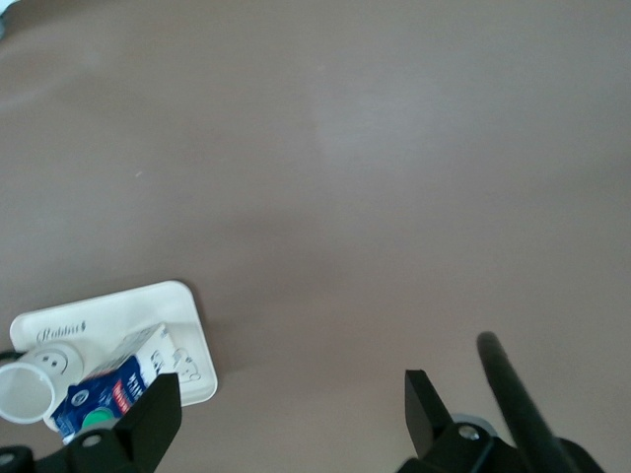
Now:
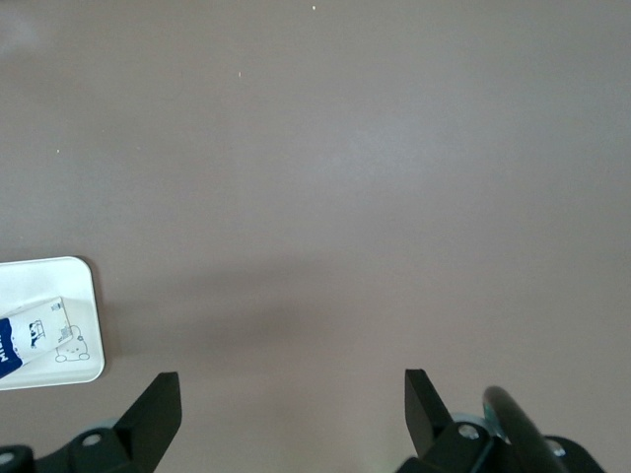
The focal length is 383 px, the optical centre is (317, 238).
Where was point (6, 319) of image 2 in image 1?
[133, 357]
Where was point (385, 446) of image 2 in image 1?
[498, 420]
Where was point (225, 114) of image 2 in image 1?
[311, 113]
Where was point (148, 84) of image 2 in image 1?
[225, 90]
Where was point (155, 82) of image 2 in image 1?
[232, 87]
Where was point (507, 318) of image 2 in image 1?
[610, 283]
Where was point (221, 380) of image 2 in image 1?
[334, 380]
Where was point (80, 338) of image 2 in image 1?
[188, 360]
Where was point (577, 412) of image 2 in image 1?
out of view
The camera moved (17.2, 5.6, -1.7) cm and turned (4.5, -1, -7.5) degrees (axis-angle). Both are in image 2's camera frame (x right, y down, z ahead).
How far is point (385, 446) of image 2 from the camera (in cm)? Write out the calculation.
Match in image 1: (498, 420)
Lens distortion: small
With the camera's turn undone = (498, 420) rotated by (-4.5, 1, 7.5) degrees = (486, 484)
Shift in x = 486 - 385 = 101 px
Pixels from centre = 486 - 317 = 169 px
Depth = (focal length · move right - pixels from centre · move ahead) / shift = (383 · 17.2 - 169 · (-1.7)) / 101 = (6587.6 - (-287.3)) / 101 = 6874.9 / 101 = 68.1 cm
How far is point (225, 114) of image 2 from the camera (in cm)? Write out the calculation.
Match in image 1: (311, 113)
Lens distortion: small
With the camera's turn undone = (311, 113) rotated by (-4.5, 1, 7.5) degrees = (332, 146)
Shift in x = 332 - 225 = 107 px
Pixels from centre = 332 - 317 = 15 px
Depth = (focal length · move right - pixels from centre · move ahead) / shift = (383 · 17.2 - 15 · (-1.7)) / 107 = (6587.6 - (-25.5)) / 107 = 6613.1 / 107 = 61.8 cm
